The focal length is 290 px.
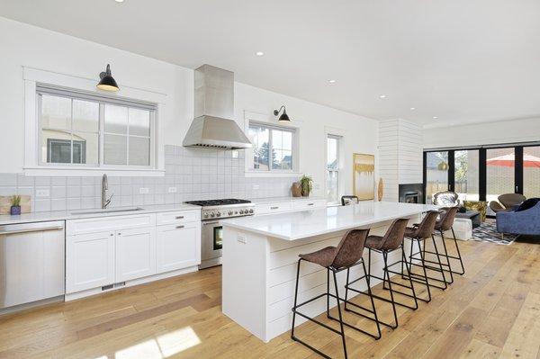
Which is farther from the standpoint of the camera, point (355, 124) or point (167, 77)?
point (355, 124)

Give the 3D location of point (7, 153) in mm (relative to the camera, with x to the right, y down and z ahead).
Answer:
(-2761, -275, 3061)

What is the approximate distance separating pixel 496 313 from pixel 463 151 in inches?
308

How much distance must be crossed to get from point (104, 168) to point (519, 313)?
188 inches

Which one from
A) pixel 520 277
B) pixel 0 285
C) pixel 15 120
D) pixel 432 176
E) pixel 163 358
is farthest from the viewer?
pixel 432 176

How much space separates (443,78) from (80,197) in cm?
555

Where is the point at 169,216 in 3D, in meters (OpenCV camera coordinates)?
(-1.25, 0.46, 3.62)

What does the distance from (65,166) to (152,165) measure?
1.03m

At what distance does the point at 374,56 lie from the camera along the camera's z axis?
3.85m

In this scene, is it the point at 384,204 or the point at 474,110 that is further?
the point at 474,110

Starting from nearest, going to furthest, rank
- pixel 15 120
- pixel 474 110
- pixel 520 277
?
pixel 15 120 < pixel 520 277 < pixel 474 110

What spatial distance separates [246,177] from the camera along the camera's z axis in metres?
5.07

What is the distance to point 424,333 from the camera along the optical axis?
244 cm

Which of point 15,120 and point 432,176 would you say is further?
point 432,176

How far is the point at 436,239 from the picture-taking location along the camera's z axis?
19.2ft

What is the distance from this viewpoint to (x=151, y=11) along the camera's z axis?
287 centimetres

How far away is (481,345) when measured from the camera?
2277 millimetres

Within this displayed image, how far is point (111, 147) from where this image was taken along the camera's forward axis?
3.84 metres

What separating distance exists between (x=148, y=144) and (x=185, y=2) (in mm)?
2092

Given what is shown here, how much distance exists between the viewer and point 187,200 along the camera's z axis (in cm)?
437

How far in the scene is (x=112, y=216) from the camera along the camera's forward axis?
10.4ft

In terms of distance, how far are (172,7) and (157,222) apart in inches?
91.7

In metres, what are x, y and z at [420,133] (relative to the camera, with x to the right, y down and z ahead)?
(4.53, -1.38, 8.73)
